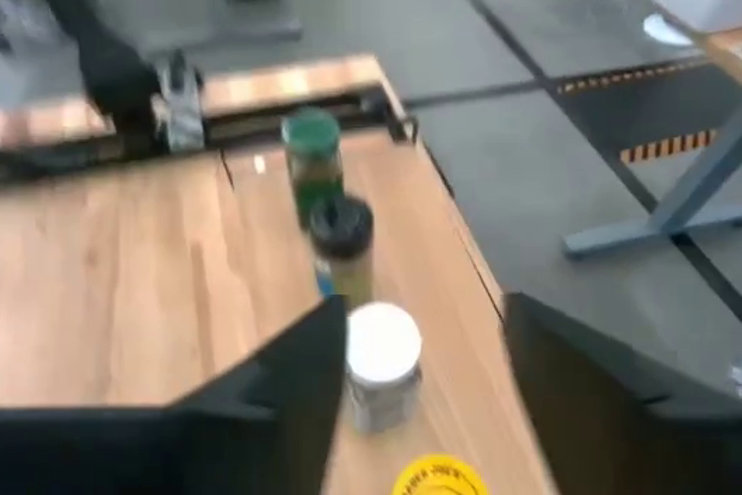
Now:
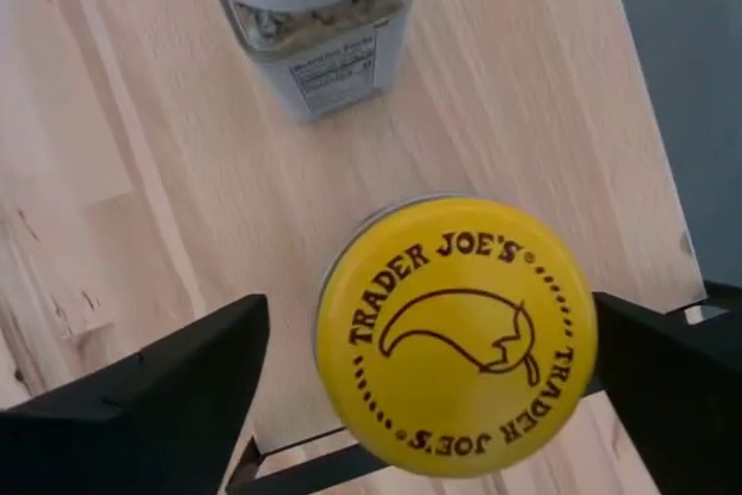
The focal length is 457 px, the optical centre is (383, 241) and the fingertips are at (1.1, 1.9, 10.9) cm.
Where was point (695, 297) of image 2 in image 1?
out of view
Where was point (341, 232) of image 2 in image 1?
out of view
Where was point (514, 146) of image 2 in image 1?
[477, 449]
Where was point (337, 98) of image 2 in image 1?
[385, 423]
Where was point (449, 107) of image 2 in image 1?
[440, 427]
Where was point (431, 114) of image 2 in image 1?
[430, 431]
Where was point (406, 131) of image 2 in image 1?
[416, 441]
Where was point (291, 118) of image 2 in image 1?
[359, 434]
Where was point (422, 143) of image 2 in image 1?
[425, 448]
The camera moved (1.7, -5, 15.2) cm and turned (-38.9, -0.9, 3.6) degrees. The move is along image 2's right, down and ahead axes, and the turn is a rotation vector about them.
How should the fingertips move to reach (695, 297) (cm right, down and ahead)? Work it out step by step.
Match in image 1: out of view, so can't triangulate
Depth by eye ≈ 18.5 cm
Right of the camera ≈ 12.8 cm
Down from the camera ≈ 2.3 cm
Offset = (right, down, depth) - fingertips = (12.8, 2.3, 18.5) - (1.1, 1.9, 10.9) = (11.7, 0.4, 7.6) cm
Between the fingers? no
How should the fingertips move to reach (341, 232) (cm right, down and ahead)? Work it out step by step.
Match in image 1: out of view, so can't triangulate
Depth by eye ≈ 17.9 cm
Right of the camera = (x - centre x) * depth / focal length = (341 - 383) * 17.9 / 457 = -1.6 cm
Down from the camera = (y - centre y) * depth / focal length = (232 - 241) * 17.9 / 457 = -0.4 cm
Offset = (right, down, depth) - fingertips = (-1.6, -0.4, 17.9) - (1.1, 1.9, 10.9) = (-2.7, -2.3, 7.0) cm
Between the fingers? no
